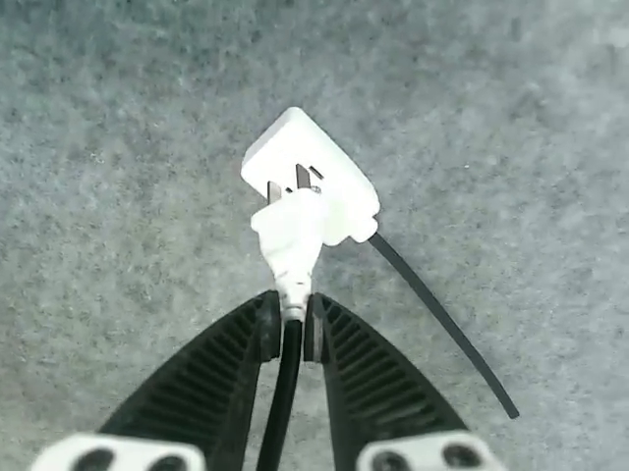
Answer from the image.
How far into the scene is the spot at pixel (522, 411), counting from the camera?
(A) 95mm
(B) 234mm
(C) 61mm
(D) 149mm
B

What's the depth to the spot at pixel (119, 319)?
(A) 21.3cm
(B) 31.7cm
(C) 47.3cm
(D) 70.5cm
A

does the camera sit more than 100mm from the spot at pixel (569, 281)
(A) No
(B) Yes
B

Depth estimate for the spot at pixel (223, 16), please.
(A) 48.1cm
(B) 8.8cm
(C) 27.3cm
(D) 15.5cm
D

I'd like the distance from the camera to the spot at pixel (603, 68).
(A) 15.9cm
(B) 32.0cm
A

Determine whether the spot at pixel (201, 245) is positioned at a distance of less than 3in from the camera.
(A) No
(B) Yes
A

